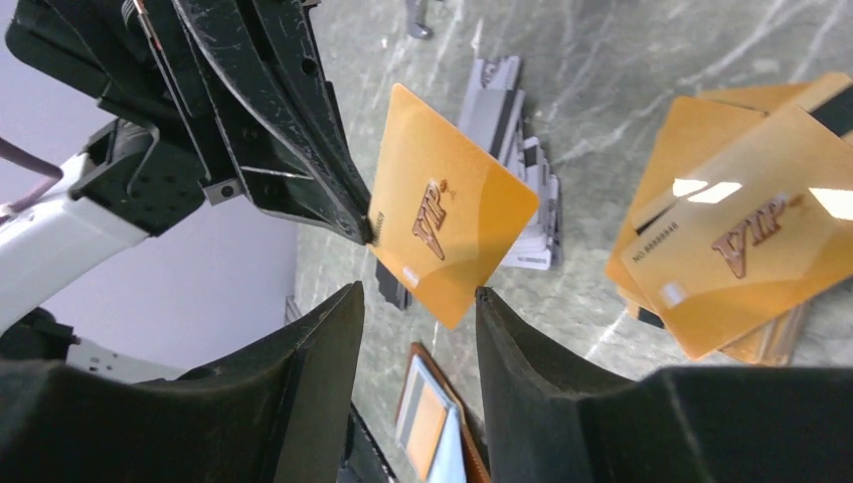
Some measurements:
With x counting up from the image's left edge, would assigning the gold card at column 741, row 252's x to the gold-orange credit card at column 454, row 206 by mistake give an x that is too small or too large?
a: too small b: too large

b

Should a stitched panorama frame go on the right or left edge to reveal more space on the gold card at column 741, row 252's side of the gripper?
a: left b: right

b

